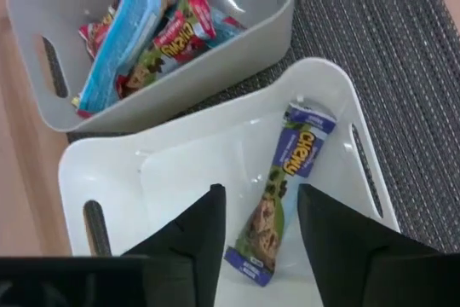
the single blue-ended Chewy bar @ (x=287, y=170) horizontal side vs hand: Right.
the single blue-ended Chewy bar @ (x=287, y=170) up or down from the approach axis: Down.
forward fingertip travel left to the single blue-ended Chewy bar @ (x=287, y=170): 9 cm.
